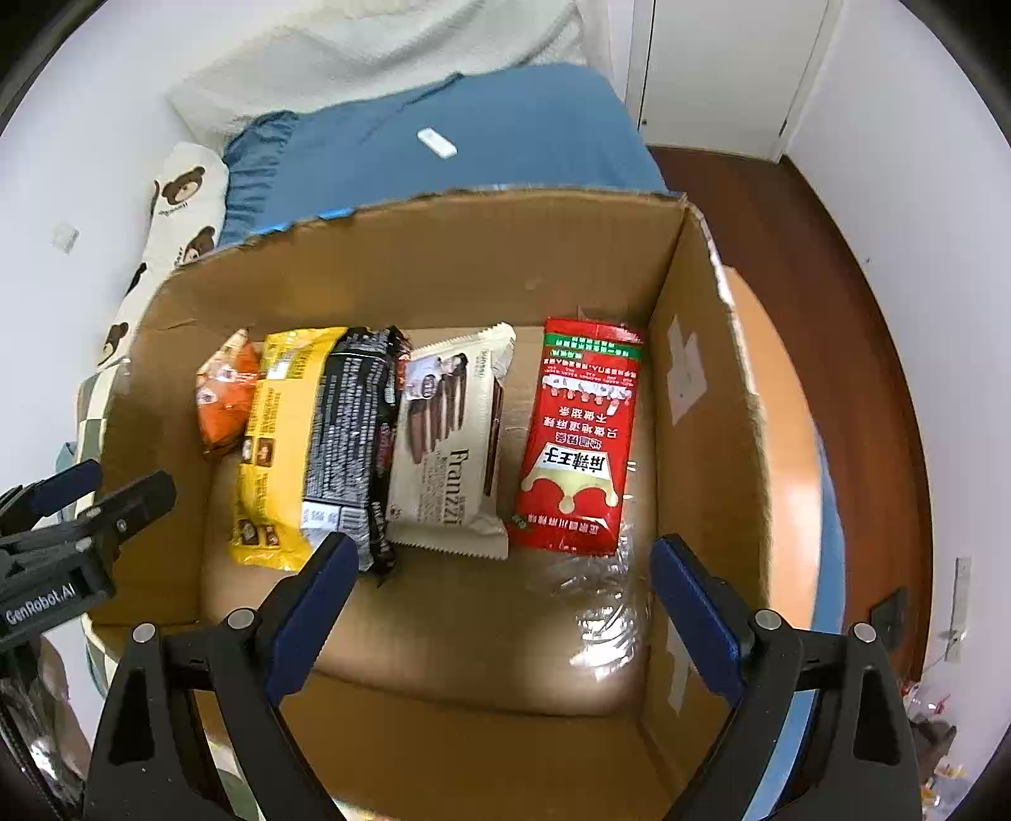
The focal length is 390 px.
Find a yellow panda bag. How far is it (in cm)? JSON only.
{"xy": [317, 446], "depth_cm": 19.9}
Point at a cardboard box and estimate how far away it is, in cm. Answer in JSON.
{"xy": [521, 257], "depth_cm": 18.2}
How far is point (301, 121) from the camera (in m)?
0.885
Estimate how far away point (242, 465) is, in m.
0.200
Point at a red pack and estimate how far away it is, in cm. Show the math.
Pixel: (587, 383)
Edge pixels: (530, 429), (629, 443)
Apparent size = sqrt((629 - 530)^2 + (443 - 429)^2) = 100 px
Real size: about 5.4 cm
Distance = focal length * real size / apparent size = 390 * 5.4 / 100 = 21.1 cm
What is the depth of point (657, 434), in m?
0.204
